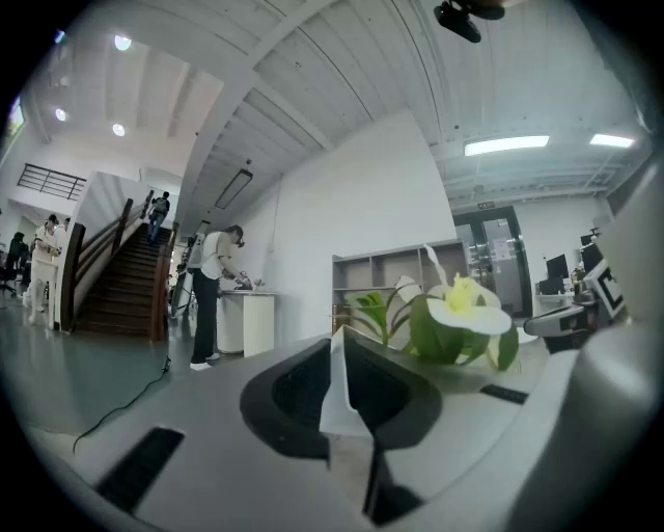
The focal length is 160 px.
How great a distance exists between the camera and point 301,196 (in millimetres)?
1813

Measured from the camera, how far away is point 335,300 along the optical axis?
1.154 m

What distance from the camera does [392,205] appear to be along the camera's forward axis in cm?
112.0

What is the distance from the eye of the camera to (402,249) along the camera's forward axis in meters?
0.897

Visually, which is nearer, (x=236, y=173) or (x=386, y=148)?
(x=386, y=148)

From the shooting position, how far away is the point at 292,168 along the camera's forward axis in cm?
209.7

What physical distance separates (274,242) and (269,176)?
119.9 cm

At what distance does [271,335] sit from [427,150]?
214.9cm

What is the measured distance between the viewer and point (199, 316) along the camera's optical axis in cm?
119.7

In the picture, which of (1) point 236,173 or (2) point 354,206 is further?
(1) point 236,173

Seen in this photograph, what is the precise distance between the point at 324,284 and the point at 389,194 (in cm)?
93.0

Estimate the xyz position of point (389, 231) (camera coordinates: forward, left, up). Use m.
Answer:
(1.106, -0.413, 0.253)

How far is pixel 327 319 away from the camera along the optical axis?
1.290 meters

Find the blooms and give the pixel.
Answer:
(459, 315)

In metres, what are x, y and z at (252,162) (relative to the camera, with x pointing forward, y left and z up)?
(1.922, 1.196, 1.519)

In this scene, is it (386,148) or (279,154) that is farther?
(279,154)

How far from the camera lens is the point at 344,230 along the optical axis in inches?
52.91

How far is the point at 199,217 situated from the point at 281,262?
3.148m
